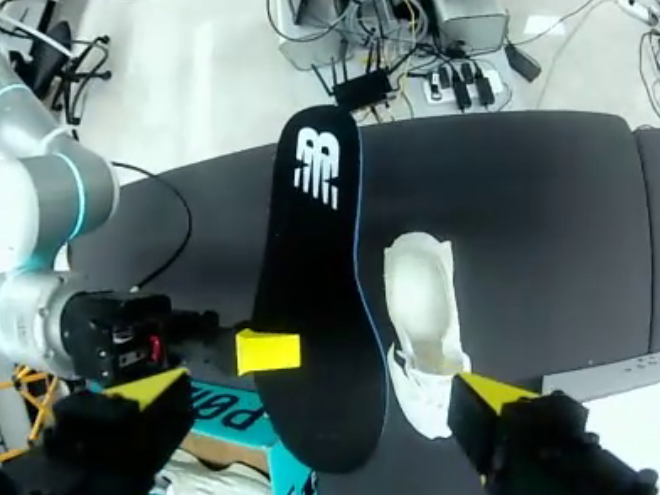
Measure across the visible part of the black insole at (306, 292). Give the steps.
Actual size ≈ 6.9 cm
Edges: (256, 298), (359, 286)
Apparent size = √((359 − 256)² + (298 − 286)²) = 104 px
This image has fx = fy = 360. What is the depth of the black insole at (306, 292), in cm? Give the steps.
Depth = focal length × actual size / apparent size = 360 × 6.9 / 104 = 23.9 cm
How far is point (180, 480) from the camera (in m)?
0.519
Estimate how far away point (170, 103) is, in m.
1.583
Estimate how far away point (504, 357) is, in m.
0.442
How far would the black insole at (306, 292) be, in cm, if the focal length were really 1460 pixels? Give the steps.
Depth = focal length × actual size / apparent size = 1460 × 6.9 / 104 = 96.9 cm
